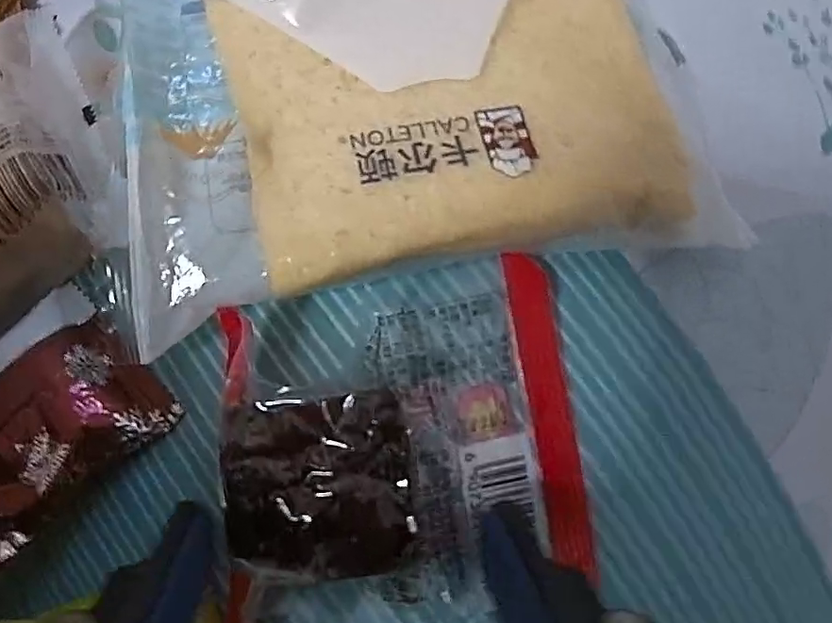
Grasp planning: width of the dark snack pack, in mm? Tell me briefly. Answer: Just about 43 millimetres.
Tell me the distance from the viewpoint to the dark snack pack. (Unit: mm) Answer in a sentence. Answer: The depth is 128 millimetres.
